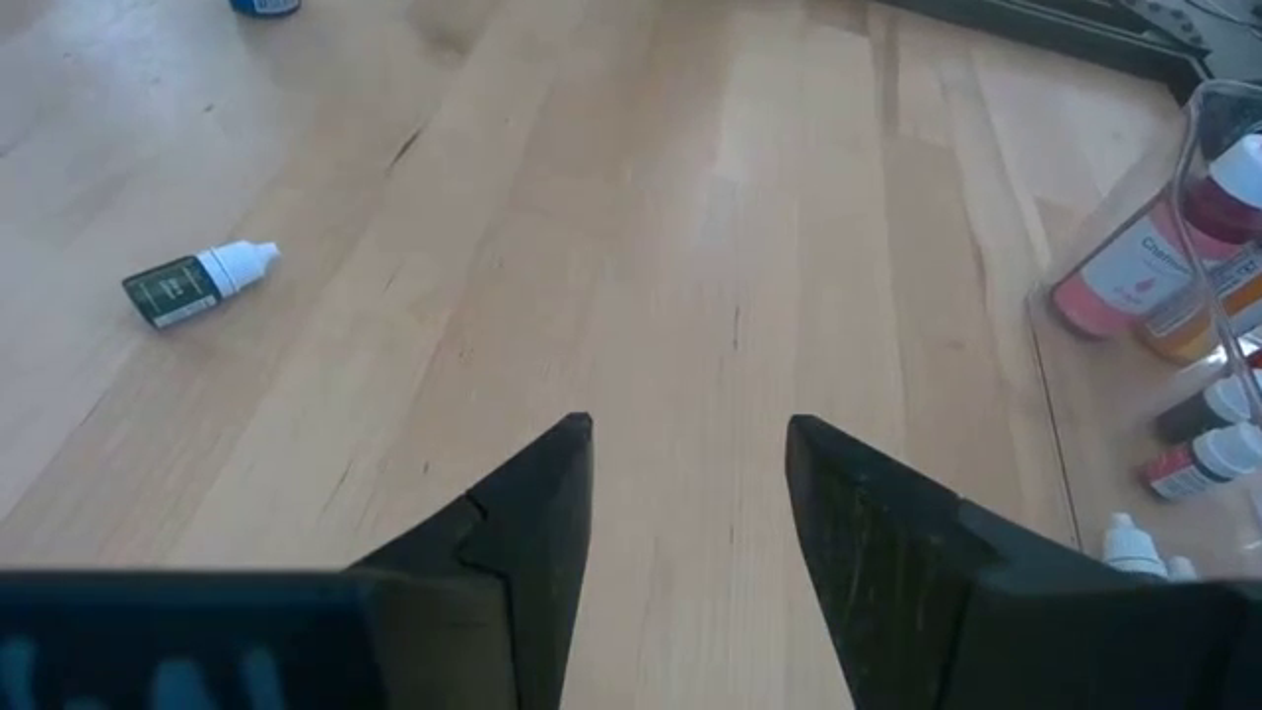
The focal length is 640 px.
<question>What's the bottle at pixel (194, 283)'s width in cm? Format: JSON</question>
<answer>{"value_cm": 1.7}</answer>
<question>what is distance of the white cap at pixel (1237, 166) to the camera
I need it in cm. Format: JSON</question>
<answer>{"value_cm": 22.5}</answer>
